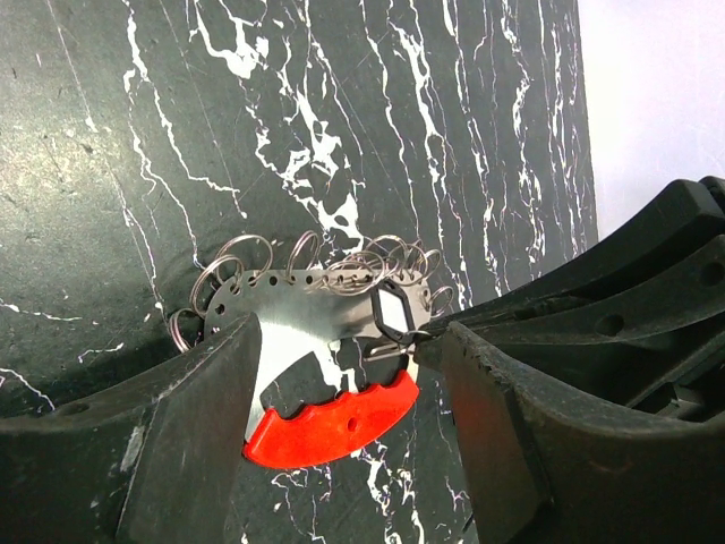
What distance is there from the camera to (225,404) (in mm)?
112

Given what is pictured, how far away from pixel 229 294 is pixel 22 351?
0.066 m

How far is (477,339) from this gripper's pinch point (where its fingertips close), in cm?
4.5

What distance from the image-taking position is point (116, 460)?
0.202 feet

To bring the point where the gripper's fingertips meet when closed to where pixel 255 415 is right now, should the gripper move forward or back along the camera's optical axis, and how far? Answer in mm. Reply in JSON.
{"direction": "forward", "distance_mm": 25}

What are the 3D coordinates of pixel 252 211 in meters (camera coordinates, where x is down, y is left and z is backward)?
(-0.025, 0.040, -0.176)

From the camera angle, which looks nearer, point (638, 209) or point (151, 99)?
point (151, 99)

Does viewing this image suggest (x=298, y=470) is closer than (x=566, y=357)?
No

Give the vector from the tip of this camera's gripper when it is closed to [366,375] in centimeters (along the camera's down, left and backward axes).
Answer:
(3.3, -0.8, -8.0)

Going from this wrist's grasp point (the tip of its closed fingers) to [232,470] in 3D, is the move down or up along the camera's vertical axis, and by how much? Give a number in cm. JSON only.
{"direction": "down", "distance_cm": 3.4}

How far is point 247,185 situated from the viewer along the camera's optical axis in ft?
0.571

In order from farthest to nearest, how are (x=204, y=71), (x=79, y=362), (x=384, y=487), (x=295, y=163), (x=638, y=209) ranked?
(x=638, y=209) > (x=384, y=487) > (x=295, y=163) > (x=204, y=71) > (x=79, y=362)

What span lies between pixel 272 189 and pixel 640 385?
0.520ft

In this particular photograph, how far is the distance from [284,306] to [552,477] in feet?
0.443

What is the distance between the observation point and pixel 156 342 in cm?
14.7

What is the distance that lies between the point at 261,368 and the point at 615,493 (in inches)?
5.60

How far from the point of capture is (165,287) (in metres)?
0.149

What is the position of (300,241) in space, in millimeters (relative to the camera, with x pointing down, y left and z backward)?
(-14, 24, -196)

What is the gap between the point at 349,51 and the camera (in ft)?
0.717

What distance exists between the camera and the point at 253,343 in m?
0.142

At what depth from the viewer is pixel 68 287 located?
0.417ft

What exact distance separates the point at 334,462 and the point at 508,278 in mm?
226

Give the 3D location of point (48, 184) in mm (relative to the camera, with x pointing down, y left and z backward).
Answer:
(-25, 86, -123)

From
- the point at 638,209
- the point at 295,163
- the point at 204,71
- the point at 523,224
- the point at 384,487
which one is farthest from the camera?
the point at 638,209

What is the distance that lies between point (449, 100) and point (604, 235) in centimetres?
45.4

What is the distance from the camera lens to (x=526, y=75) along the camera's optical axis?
400 mm

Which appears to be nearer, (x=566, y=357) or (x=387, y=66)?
(x=566, y=357)
